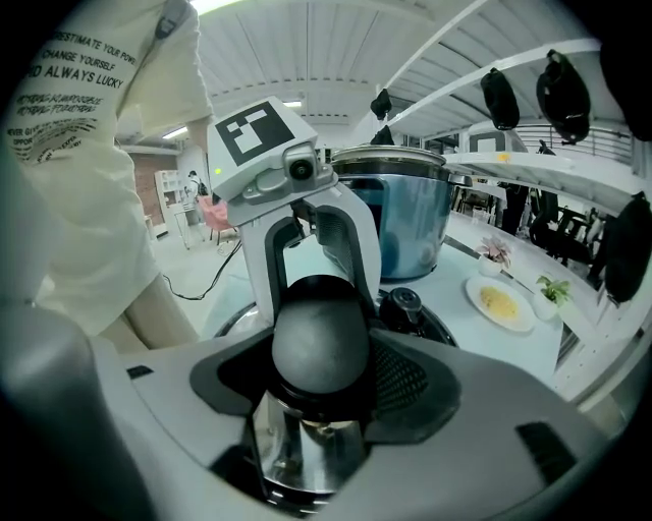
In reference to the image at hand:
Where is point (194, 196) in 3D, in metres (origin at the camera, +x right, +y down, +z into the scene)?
(-3.829, -1.766, 3.625)

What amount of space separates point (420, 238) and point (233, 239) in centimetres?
295.1

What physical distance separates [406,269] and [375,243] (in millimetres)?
137

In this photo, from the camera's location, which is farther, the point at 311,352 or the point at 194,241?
the point at 194,241

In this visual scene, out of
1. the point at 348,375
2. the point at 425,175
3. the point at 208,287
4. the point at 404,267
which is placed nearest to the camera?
the point at 348,375

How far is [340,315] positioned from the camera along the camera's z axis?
0.09 meters

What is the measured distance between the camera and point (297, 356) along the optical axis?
68 millimetres

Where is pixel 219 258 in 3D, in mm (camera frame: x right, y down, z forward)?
(-1475, 40, 1962)

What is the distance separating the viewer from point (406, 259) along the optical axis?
0.21 metres

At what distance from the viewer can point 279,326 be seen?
0.09 m

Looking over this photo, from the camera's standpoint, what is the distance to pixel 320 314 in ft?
0.30

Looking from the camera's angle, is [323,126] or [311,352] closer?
[311,352]

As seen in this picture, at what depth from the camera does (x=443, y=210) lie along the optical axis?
192 mm

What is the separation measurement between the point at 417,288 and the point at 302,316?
0.799 ft

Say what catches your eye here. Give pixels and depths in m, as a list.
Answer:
- rounded black handle (318, 341): 0.074 m

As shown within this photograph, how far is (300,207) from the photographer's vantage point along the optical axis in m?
0.14

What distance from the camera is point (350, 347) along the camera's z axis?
72 millimetres

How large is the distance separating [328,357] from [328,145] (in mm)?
5132
